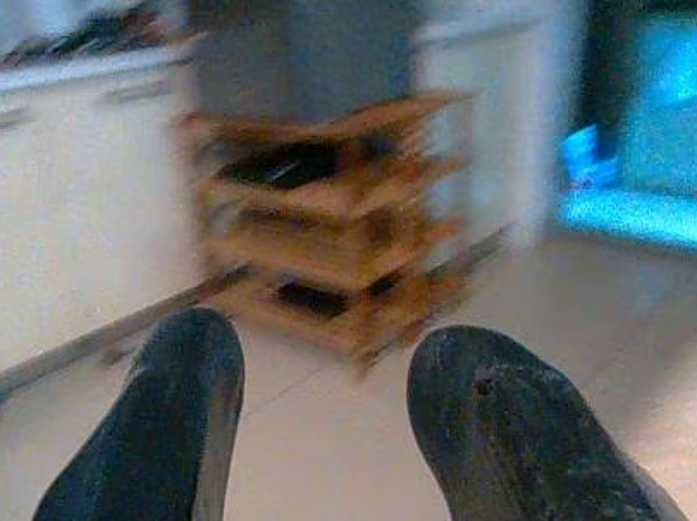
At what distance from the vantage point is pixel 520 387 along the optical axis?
0.08 meters

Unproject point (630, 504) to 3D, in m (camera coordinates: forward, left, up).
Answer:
(0.062, -0.025, -0.021)

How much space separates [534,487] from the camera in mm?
66

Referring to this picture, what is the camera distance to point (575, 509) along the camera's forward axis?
6.2 cm

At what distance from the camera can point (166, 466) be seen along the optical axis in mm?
62

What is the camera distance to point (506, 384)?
0.08 metres

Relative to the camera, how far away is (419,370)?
0.335 ft

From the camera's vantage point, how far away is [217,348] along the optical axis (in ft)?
0.29

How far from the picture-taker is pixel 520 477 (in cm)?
6.8

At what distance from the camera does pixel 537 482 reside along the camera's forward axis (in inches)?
2.58

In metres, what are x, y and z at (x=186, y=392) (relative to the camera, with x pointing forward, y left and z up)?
(0.072, 0.017, -0.014)
